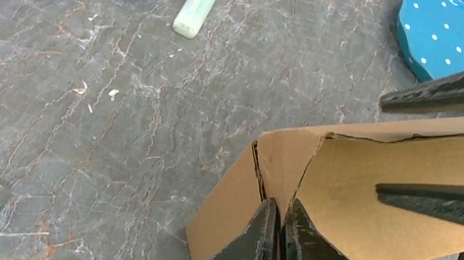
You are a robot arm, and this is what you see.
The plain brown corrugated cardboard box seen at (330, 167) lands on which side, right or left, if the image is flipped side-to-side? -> Left.
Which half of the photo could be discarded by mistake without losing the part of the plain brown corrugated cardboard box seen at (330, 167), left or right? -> Left.
